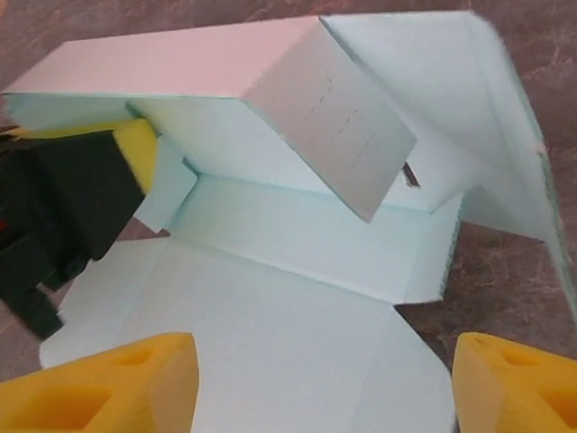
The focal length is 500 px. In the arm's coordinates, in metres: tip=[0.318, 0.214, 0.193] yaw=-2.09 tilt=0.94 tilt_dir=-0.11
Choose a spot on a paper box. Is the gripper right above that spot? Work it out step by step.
Paper box: pixel (332, 145)
Where the gripper would land: (506, 362)
Gap right in the image ≈ -0.008 m
Gap up in the image ≈ 0.052 m
Image right, in the arm's axes = (cos(yaw), sin(yaw)) = (cos(-2.09), sin(-2.09)) = (-0.496, -0.868)
Image up, in the arm's axes = (-sin(yaw), cos(yaw)) = (0.868, -0.496)
Move = gap right × image right + gap up × image up = -0.008 × (-0.496, -0.868) + 0.052 × (0.868, -0.496) = (0.049, -0.019) m
Target = tip + move = (0.318, 0.214) + (0.049, -0.019) = (0.367, 0.195) m
Distance to move = √(0.049² + (-0.019)²) = 0.053 m
Lined up (within 0.02 m)? 0.053 ≥ 0.02, so no
